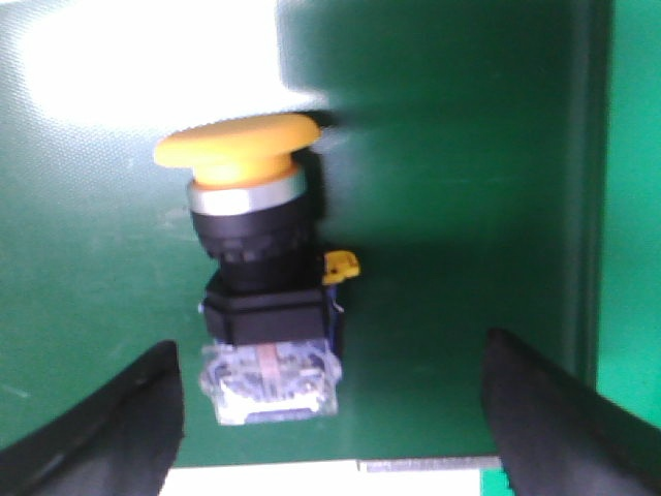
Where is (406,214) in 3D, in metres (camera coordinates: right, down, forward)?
(0.023, -0.006, 0.146)

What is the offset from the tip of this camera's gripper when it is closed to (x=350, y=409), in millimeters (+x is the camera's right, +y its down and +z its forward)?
(5, 24, 49)

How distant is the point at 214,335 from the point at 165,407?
2.6 centimetres

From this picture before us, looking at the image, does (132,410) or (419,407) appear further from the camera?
(419,407)

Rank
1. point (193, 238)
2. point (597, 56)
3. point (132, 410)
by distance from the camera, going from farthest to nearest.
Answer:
1. point (193, 238)
2. point (597, 56)
3. point (132, 410)

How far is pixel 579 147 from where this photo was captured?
13.8 centimetres

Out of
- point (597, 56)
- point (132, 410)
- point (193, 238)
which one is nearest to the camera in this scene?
point (132, 410)

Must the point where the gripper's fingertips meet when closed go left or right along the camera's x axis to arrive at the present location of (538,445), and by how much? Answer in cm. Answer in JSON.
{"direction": "right", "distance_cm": 3.4}

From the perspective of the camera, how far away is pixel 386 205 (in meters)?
0.145

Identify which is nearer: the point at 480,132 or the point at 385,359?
the point at 480,132

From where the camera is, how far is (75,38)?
5.40 inches

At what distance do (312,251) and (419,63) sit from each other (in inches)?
2.32

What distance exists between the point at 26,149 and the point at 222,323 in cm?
8.0

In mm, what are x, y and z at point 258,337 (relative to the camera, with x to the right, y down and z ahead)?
(-17, 24, 123)

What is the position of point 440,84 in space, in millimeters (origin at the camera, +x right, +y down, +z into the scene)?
(30, -40, 134)

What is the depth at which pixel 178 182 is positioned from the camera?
0.147 metres

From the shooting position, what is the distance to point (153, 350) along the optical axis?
10.7cm

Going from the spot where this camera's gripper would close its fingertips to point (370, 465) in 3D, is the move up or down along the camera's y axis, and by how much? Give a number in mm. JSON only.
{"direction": "down", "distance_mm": 45}

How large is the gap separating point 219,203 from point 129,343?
0.075m

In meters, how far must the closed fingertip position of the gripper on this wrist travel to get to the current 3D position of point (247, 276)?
0.032

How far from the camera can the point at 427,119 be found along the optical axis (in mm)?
137

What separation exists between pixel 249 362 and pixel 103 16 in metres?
0.098

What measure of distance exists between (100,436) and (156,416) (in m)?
0.021

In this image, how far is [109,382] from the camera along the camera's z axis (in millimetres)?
93

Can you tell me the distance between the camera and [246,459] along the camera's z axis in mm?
174

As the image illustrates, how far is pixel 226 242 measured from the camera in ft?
0.386

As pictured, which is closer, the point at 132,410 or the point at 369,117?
the point at 132,410
